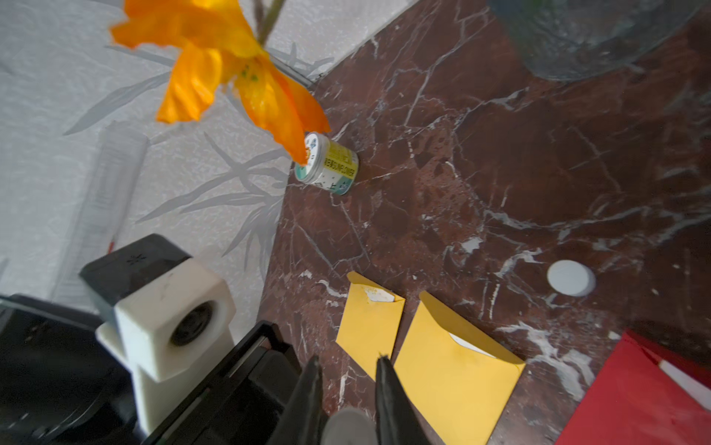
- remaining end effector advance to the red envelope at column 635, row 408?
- 3.2 centimeters.
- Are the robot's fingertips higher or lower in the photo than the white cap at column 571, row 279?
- Lower.
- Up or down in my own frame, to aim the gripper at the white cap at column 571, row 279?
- Down.
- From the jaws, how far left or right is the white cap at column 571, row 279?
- Right 16.2 centimeters.
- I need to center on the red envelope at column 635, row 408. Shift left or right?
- Right.
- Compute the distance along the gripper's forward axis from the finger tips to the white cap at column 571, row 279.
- 8.5 centimeters.
